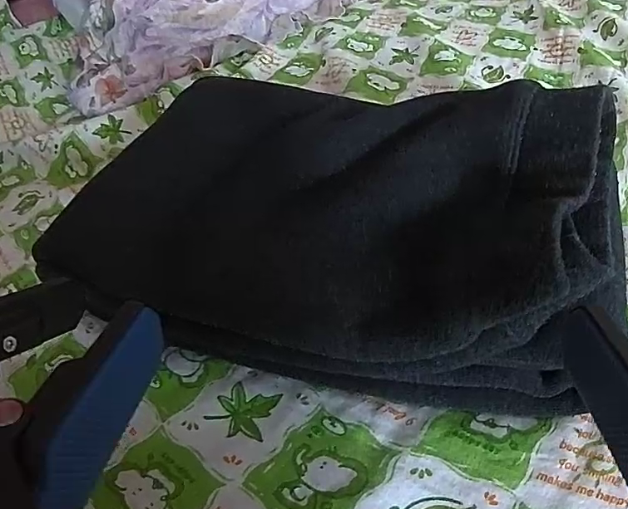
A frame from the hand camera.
Range to the point at <42, 140>?
Answer:
34.8 centimeters
The point at <192, 127> — depth?
Answer:
24.2 centimeters
Estimate depth: the point at <59, 5>.
Answer:
43.8 centimeters
What is the depth value of the point at <318, 228>?
Answer:
17.7 centimeters
